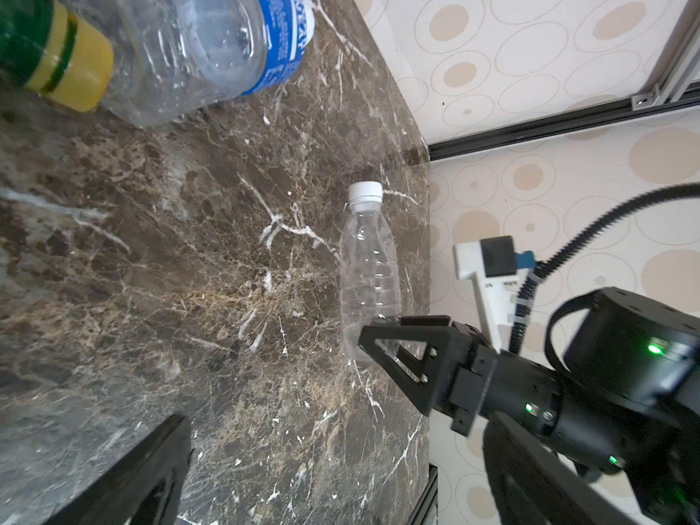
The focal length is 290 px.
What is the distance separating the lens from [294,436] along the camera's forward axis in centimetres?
25.2

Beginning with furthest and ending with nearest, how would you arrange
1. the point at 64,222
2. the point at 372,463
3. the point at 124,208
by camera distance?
1. the point at 372,463
2. the point at 124,208
3. the point at 64,222

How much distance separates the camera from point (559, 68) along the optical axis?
54.8 centimetres

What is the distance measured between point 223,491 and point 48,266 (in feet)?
0.532

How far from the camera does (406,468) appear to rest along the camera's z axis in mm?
506

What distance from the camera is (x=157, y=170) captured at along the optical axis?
0.157 metres

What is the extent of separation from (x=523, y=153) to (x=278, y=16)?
0.710m

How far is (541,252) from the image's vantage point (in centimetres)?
65.9

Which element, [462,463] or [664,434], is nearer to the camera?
[664,434]

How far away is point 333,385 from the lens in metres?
0.309

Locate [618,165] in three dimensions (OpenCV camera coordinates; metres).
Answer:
(0.538, -0.183, 0.620)

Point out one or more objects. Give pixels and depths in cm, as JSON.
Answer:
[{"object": "green bottle", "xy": [1, 40], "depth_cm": 8.4}]

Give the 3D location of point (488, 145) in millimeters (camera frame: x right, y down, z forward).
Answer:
(329, -263, 721)

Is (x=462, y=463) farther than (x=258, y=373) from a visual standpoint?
Yes

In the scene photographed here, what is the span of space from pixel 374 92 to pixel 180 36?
0.372 metres

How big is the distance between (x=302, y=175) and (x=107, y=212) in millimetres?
167

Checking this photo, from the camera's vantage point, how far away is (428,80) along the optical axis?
57.9 centimetres

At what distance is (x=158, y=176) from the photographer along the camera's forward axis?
0.158 m
